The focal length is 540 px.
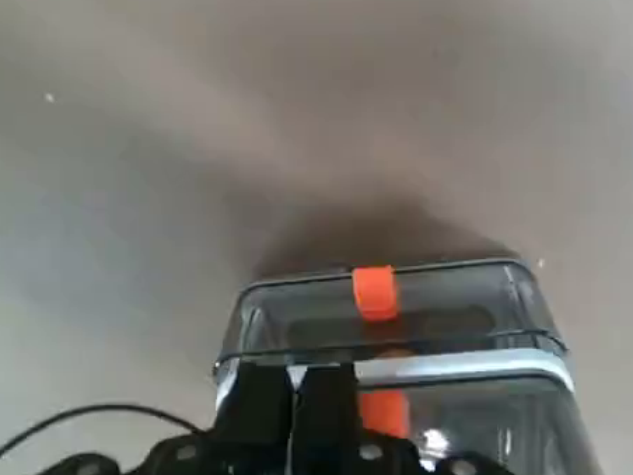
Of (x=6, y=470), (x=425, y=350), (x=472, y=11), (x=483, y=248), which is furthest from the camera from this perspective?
(x=6, y=470)

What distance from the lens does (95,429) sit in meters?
0.329

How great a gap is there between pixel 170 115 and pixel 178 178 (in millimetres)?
27

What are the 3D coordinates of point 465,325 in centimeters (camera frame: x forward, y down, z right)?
(19.9, 3.2, 5.5)

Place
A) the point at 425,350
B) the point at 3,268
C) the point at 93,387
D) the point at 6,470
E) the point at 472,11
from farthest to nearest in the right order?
the point at 6,470, the point at 93,387, the point at 3,268, the point at 425,350, the point at 472,11

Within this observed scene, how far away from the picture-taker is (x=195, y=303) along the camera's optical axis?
25.7 centimetres

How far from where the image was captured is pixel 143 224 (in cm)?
23.0

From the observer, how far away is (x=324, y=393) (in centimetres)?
12.6

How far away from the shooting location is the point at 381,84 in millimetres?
184

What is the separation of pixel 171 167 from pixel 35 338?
13.7 cm

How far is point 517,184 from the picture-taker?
20.2cm

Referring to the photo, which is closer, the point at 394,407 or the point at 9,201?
the point at 394,407

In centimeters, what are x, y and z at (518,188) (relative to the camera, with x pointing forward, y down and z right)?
(20.3, -1.9, 7.7)

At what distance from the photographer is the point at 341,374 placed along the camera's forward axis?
0.442ft

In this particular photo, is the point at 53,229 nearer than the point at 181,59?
No

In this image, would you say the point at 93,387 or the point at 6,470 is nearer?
the point at 93,387

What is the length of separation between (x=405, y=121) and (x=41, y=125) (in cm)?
13.6

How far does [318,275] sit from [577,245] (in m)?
0.107

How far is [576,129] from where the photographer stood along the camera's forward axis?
0.187 m

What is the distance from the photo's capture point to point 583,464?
158mm

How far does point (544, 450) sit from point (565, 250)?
0.088 metres

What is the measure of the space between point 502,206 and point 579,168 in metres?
0.031

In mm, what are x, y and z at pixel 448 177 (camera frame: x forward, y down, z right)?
(203, -23, 50)
